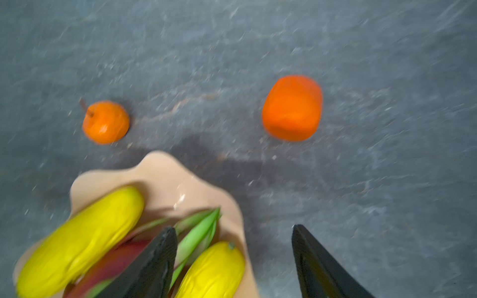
Cropping in from just one edge, from which edge, top or bottom, would the yellow oblong plastic mango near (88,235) survive longer than the small orange near (294,102)?
top
If the small orange near (294,102) got shoved away from the yellow oblong plastic mango, would it move to the right from the camera's view?
yes
If the arm must stay on the far side of the yellow oblong plastic mango from the small orange near (294,102), which side of the yellow oblong plastic mango should it be on, right or left?
left
A horizontal line sweeps up the photo from the bottom edge. Which of the small orange near (294,102) or the yellow oblong plastic mango does it touch first?
the yellow oblong plastic mango
